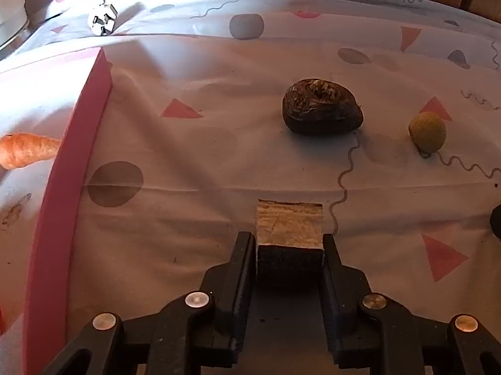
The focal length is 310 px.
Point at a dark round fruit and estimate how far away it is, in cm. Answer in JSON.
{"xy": [317, 107], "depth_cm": 17.1}
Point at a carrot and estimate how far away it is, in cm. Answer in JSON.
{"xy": [32, 152], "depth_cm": 12.8}
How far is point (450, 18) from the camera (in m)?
0.386
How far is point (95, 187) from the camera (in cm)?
13.4
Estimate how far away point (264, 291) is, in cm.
11.3
